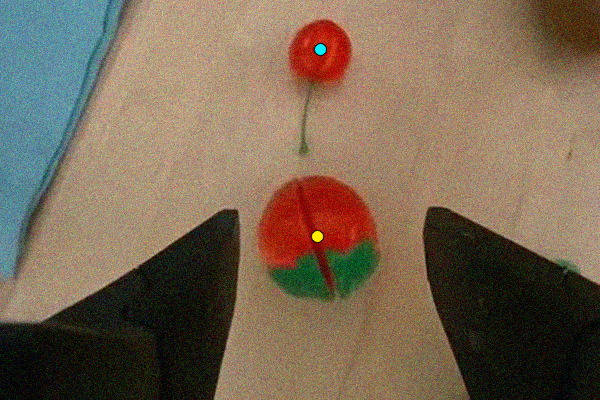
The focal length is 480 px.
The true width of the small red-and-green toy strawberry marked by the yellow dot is 4.0 centimeters.
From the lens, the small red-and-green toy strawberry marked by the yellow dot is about 15.8 centimeters away.
